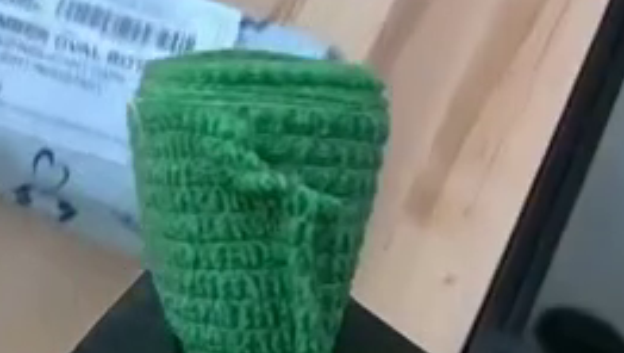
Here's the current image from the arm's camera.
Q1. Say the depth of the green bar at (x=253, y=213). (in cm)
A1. 7.9

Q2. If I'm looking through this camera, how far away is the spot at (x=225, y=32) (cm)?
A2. 30.5

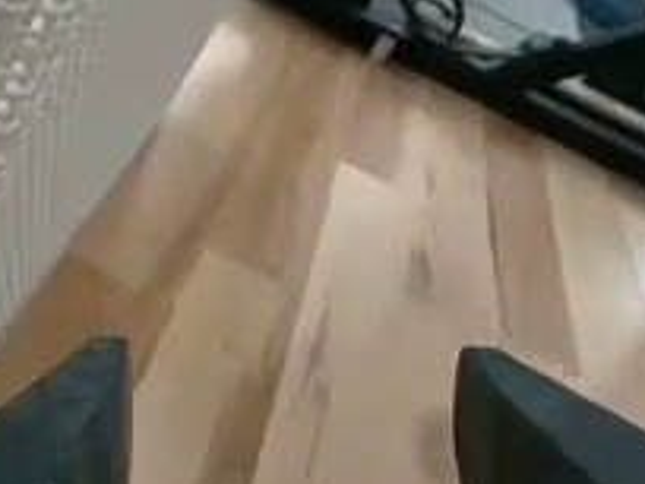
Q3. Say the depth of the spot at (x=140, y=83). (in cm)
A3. 29.6

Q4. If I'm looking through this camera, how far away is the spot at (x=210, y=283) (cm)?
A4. 39.6

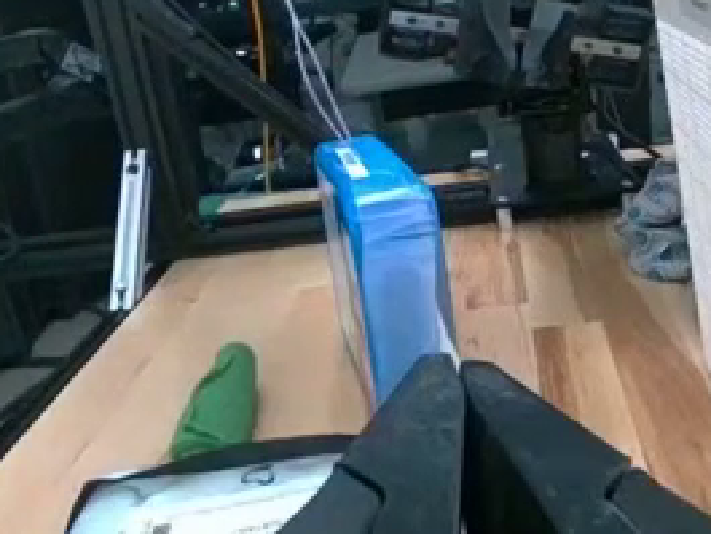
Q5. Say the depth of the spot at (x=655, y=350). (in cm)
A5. 51.1

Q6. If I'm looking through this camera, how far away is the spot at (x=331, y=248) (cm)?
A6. 53.4

